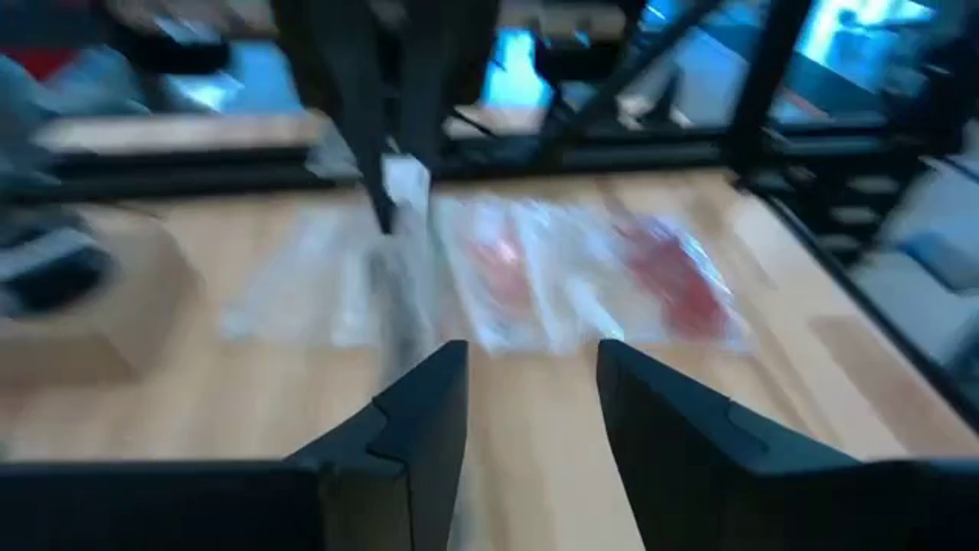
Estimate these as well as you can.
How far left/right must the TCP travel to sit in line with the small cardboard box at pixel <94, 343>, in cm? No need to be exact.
Left 26 centimetres.

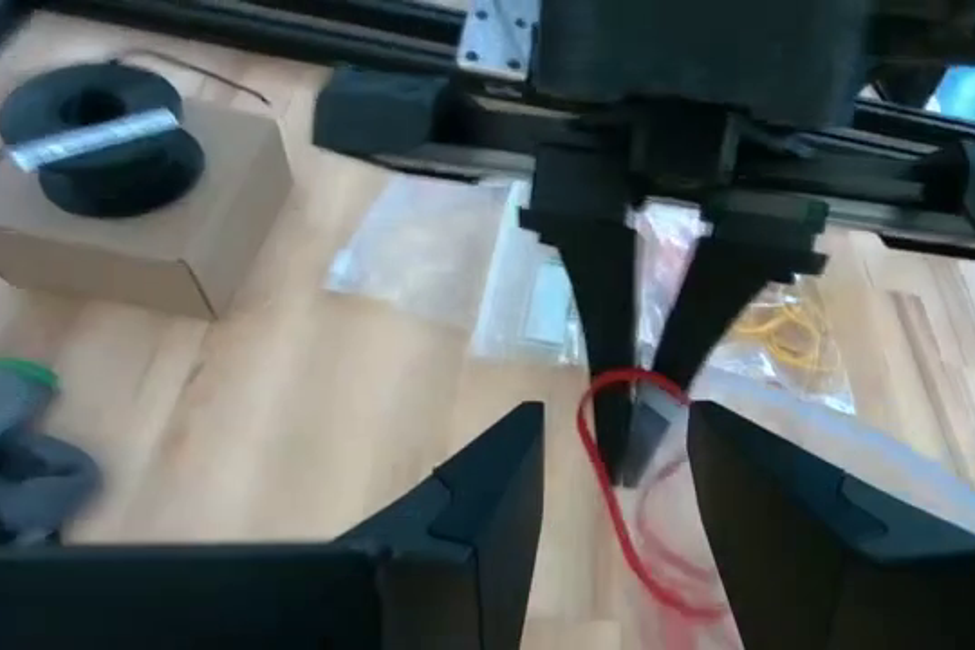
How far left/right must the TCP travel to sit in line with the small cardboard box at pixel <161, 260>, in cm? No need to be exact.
Left 19 centimetres.

